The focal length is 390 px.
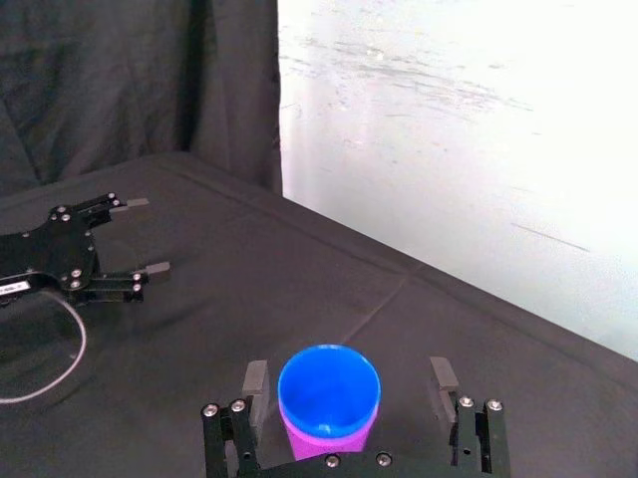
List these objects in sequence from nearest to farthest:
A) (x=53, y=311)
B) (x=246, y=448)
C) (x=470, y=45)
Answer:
(x=246, y=448), (x=53, y=311), (x=470, y=45)

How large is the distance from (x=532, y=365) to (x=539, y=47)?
0.441 meters

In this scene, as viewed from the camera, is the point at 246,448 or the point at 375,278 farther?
the point at 375,278

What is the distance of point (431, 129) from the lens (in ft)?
2.333

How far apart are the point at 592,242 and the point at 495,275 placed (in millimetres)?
178

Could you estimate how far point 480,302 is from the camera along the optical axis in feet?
1.450

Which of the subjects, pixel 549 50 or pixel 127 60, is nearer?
pixel 549 50

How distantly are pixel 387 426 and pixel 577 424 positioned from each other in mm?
159

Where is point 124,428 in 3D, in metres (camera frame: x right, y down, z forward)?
(-0.161, 0.149, 0.316)

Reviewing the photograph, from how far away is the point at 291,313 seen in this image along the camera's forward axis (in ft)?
1.401

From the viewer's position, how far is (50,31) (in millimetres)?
605

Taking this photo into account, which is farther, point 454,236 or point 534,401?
point 454,236

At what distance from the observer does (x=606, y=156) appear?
0.541 meters

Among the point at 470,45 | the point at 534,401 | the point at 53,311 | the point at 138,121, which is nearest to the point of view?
the point at 534,401

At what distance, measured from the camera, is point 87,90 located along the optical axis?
26.36 inches

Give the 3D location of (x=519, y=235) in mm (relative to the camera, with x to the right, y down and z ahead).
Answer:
(340, -17, 674)

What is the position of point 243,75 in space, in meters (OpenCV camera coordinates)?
(-0.159, -0.342, 0.785)

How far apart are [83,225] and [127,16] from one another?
1.703 feet

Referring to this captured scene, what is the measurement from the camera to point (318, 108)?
0.881 metres

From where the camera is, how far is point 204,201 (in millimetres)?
630

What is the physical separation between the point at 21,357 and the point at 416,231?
2.234 feet

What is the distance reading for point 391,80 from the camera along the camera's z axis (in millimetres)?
728

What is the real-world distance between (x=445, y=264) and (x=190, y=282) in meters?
0.535
